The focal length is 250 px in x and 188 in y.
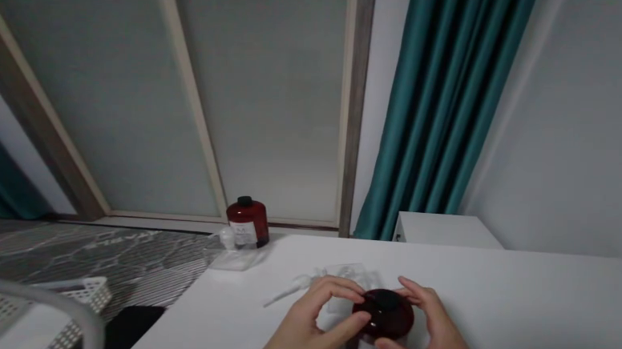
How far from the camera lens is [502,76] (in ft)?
2.82

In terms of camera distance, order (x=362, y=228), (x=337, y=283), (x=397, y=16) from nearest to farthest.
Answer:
1. (x=337, y=283)
2. (x=397, y=16)
3. (x=362, y=228)

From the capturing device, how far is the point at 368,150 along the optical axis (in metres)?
1.23

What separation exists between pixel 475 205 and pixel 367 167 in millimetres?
631

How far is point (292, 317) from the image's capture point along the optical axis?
262mm

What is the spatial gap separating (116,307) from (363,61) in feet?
4.27

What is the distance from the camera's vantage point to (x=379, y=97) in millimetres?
1084

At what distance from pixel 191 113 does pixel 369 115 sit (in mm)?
956

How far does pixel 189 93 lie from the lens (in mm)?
1459

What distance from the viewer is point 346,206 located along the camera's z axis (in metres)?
1.52

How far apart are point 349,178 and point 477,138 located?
0.69 metres

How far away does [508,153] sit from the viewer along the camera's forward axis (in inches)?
38.83

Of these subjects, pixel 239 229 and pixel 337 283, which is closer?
pixel 337 283

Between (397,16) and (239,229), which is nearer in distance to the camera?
(239,229)

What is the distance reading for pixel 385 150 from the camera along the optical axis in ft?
3.75

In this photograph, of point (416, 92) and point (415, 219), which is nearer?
point (416, 92)

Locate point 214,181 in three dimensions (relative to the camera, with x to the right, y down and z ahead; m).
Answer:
(-0.609, 0.073, 1.823)

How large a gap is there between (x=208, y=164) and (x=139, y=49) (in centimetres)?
77.7

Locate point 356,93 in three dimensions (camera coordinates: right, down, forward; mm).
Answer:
(213, -487, 1154)

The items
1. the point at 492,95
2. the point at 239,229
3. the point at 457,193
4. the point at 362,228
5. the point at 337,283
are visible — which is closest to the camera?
the point at 337,283

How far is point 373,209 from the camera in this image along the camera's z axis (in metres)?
1.33

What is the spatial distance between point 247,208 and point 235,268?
0.501 feet

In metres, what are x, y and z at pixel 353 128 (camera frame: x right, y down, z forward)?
(0.215, -0.299, 1.235)
